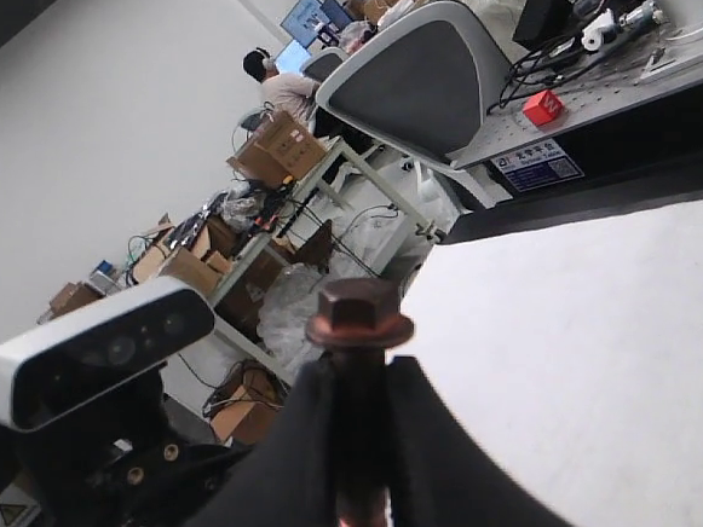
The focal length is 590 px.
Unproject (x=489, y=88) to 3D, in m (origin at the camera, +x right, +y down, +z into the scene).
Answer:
(0.291, -0.369, 1.234)

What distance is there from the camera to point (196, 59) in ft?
15.469

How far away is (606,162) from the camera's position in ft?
2.350

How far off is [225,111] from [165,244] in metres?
1.998

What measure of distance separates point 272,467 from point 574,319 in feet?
1.731

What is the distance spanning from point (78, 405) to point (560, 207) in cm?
63.1

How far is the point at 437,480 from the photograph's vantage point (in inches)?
3.12

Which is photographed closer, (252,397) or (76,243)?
(252,397)

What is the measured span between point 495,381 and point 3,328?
441.1cm

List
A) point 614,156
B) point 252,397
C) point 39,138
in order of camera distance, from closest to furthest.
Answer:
point 614,156 → point 252,397 → point 39,138

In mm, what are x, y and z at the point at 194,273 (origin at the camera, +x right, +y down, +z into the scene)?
(-687, 44, 2611)

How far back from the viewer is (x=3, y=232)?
418.6cm

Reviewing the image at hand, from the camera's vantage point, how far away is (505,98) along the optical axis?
90.5 cm

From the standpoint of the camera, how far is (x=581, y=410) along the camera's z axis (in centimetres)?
48.3

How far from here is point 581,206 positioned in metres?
0.691

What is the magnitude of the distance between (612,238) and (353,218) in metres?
2.890

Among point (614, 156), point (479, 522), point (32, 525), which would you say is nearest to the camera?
point (479, 522)

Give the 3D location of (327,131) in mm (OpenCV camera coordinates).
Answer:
(-150, -821, 3638)

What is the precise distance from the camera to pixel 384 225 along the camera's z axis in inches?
124.44

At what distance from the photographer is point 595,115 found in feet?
2.216

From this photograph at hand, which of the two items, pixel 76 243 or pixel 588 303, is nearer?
pixel 588 303

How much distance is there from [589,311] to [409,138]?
1.024 meters

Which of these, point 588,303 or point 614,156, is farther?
point 614,156
